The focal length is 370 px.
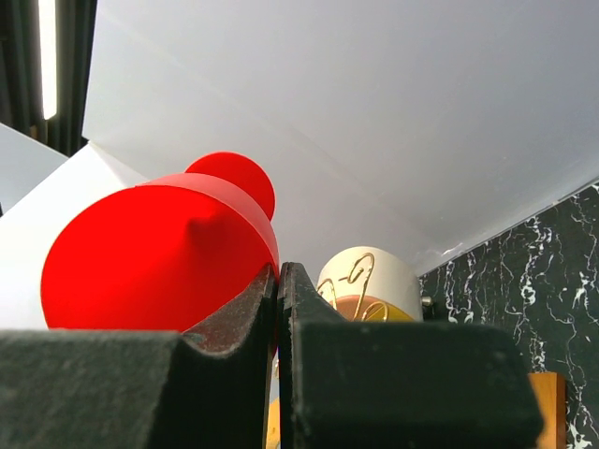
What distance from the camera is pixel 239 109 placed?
0.828m

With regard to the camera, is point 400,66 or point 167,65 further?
point 167,65

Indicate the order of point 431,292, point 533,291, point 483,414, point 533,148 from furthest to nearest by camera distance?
1. point 431,292
2. point 533,148
3. point 533,291
4. point 483,414

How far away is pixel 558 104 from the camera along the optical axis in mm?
610

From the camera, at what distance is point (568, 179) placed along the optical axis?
68.4cm

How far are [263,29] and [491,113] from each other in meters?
0.447

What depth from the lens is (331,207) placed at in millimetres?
944

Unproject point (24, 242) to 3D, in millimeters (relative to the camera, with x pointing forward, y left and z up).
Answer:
(838, 634, -34)

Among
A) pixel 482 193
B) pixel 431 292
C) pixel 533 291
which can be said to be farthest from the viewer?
pixel 431 292

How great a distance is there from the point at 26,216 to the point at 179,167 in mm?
376

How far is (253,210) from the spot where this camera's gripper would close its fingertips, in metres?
0.027

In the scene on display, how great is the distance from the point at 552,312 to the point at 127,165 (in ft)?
3.512

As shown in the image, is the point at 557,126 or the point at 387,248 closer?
the point at 557,126

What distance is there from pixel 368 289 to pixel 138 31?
28.08 inches

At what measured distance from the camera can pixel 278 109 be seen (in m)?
0.797

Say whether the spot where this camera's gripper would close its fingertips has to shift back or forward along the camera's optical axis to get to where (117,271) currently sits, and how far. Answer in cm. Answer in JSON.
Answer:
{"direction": "back", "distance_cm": 2.3}

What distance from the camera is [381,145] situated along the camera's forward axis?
2.552ft

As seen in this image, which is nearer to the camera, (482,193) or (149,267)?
(149,267)

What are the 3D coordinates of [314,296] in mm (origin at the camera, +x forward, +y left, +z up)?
(103, -4, -19)

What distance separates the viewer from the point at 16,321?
0.757 meters

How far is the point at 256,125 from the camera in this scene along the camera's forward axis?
84.3cm

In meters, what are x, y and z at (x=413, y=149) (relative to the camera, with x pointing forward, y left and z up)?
(0.760, -0.234, 0.163)

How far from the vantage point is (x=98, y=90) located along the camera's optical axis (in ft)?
2.960

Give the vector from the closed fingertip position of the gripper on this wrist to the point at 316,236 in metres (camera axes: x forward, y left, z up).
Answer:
(0.888, -0.055, -0.006)

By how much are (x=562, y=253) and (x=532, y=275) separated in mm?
61

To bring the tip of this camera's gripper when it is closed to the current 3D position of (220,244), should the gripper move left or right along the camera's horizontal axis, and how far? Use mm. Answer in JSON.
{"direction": "left", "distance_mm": 19}

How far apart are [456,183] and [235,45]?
535 mm
